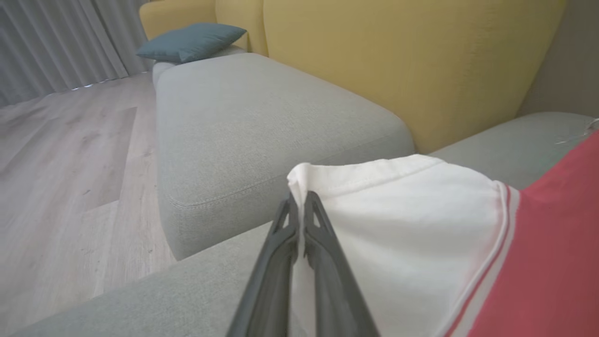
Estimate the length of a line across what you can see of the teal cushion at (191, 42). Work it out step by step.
Actual size: about 62.6 cm
Endpoints: (140, 56), (245, 29)
Size in the image = sqrt((245 - 140)^2 + (56 - 29)^2) = 108 px
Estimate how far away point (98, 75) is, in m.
2.550
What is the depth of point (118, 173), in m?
1.044
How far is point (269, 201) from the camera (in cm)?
39.7
